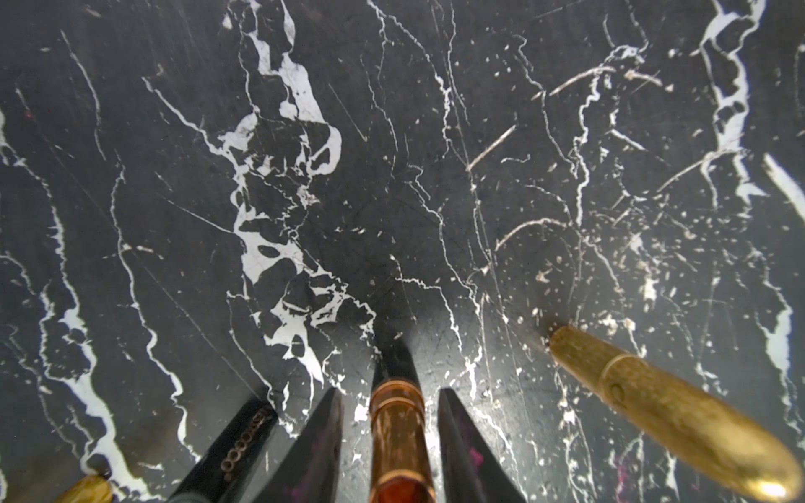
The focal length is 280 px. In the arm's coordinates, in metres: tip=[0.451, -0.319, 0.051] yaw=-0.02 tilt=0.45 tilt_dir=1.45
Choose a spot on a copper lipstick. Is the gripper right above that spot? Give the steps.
Copper lipstick: at (399, 430)
Going straight down, the gripper lands at: (393, 404)
Error right in the image ≈ 0.001 m
Error up in the image ≈ 0.001 m
Image right, in the arm's axes = (cos(yaw), sin(yaw)) = (cos(-0.02), sin(-0.02)) = (1.000, -0.020)
Image up, in the arm's axes = (-sin(yaw), cos(yaw)) = (0.020, 1.000)
Move = error right · image right + error up · image up = 0.001 · (1.000, -0.020) + 0.001 · (0.020, 1.000) = (0.001, 0.001) m
New position = tip + move = (0.451, -0.319) + (0.001, 0.001) = (0.452, -0.318) m
Distance to move = √(0.001² + 0.001²) = 0.001 m
Lined up (within 0.02 m)? 0.001 < 0.02, so yes
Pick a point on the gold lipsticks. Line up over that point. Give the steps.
Gold lipsticks: at (652, 410)
Going straight down, the gripper lands at: (393, 404)
Error right in the image ≈ 0.074 m
Error up in the image ≈ 0.005 m (measured in the arm's xy plane; from this camera angle, the point appears below the landing spot)
Image right, in the arm's axes = (cos(yaw), sin(yaw)) = (cos(-0.02), sin(-0.02)) = (1.000, -0.020)
Image up, in the arm's axes = (-sin(yaw), cos(yaw)) = (0.020, 1.000)
Move = error right · image right + error up · image up = 0.074 · (1.000, -0.020) + 0.005 · (0.020, 1.000) = (0.074, 0.004) m
New position = tip + move = (0.451, -0.319) + (0.074, 0.004) = (0.525, -0.315) m
Distance to move = √(0.074² + 0.004²) = 0.074 m
Lined up before moving (within 0.02 m)? 0.074 ≥ 0.02, so no
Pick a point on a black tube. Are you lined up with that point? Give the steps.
Black tube: at (234, 448)
Going straight down, the gripper lands at: (393, 404)
Error right in the image ≈ -0.060 m
Error up in the image ≈ -0.022 m
Image right, in the arm's axes = (cos(yaw), sin(yaw)) = (cos(-0.02), sin(-0.02)) = (1.000, -0.020)
Image up, in the arm's axes = (-sin(yaw), cos(yaw)) = (0.020, 1.000)
Move = error right · image right + error up · image up = -0.060 · (1.000, -0.020) + (-0.022) · (0.020, 1.000) = (-0.060, -0.021) m
New position = tip + move = (0.451, -0.319) + (-0.060, -0.021) = (0.391, -0.340) m
Distance to move = √((-0.060)² + (-0.021)²) = 0.064 m
Lined up (within 0.02 m)? 0.064 ≥ 0.02, so no
